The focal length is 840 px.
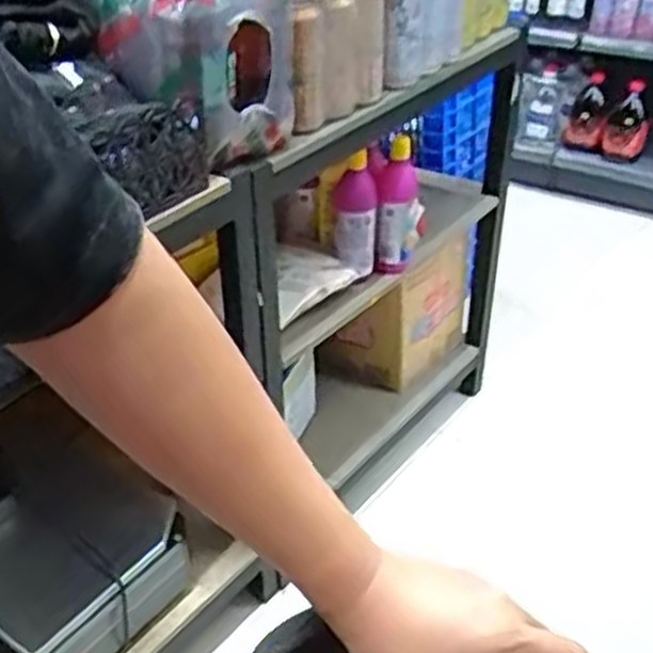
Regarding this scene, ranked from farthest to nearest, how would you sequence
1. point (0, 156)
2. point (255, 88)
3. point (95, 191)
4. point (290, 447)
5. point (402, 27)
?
point (402, 27), point (255, 88), point (290, 447), point (95, 191), point (0, 156)

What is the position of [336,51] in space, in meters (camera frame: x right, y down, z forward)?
(0.009, -0.369, 1.208)

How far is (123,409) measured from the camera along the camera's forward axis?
1.321ft

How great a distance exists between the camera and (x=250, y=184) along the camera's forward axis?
3.637ft

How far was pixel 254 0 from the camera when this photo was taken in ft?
3.46

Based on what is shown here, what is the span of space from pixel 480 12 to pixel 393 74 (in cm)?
28.1

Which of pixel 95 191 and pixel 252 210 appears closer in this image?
pixel 95 191

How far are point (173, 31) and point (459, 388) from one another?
119.6 centimetres

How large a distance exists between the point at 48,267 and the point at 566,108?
2572 millimetres

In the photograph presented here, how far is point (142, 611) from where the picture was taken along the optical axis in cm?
130.2

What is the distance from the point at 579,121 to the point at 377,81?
163.4 centimetres

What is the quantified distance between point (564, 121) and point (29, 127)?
262.0 centimetres

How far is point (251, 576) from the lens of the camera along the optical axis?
1.51 m

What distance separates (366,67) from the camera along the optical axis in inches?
48.32

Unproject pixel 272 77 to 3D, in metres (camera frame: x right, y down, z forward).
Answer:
(-0.071, -0.309, 1.103)

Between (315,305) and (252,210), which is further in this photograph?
(315,305)

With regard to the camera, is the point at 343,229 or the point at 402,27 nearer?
the point at 402,27

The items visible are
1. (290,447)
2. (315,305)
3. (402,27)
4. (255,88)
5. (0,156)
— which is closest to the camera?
(0,156)

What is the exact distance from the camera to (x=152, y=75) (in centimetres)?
102.8

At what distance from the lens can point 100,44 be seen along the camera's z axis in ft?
3.50

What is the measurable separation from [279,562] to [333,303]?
1.04 meters

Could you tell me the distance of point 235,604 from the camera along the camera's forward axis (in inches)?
59.00

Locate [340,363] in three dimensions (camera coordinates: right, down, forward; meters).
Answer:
(0.029, 0.086, 1.910)
